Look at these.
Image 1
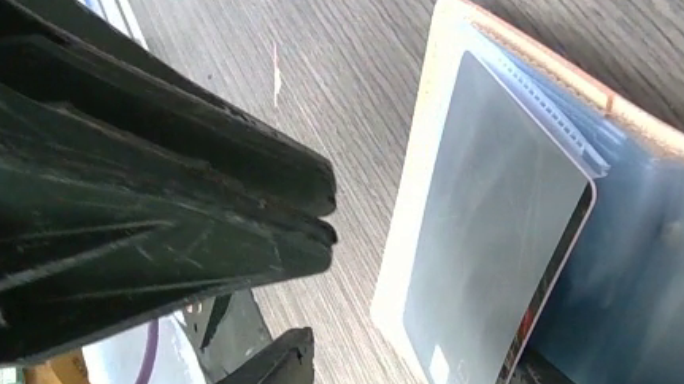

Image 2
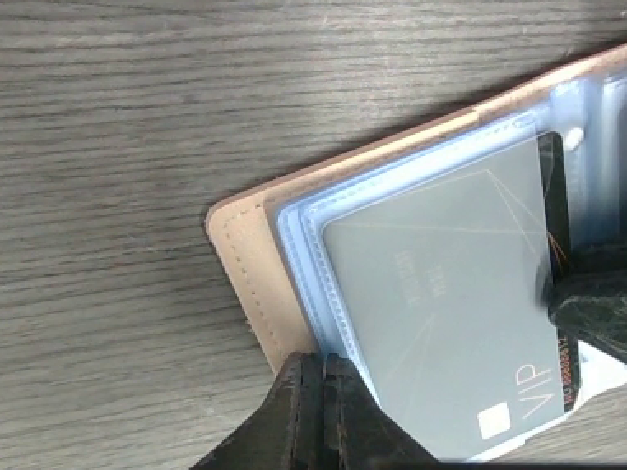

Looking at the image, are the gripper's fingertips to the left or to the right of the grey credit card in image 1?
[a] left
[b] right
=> a
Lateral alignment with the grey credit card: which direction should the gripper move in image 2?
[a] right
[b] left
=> a
